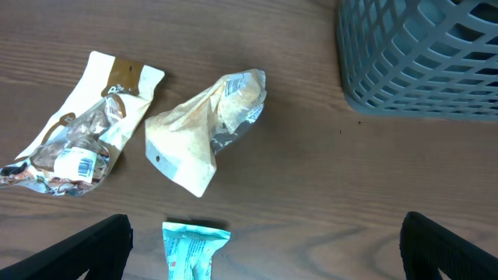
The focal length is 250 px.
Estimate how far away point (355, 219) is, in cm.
36.0
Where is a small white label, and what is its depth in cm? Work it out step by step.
Pixel: (75, 162)
Edge pixels: (56, 159), (93, 167)
Size in the image = √((93 - 56)² + (167 - 159)²) = 38 px
Physical size ≈ 4.5 cm
Depth = focal length × physical size / size in the image = 250 × 4.5 / 38 = 29.6 cm
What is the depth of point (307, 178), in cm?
37.3
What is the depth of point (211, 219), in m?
0.34
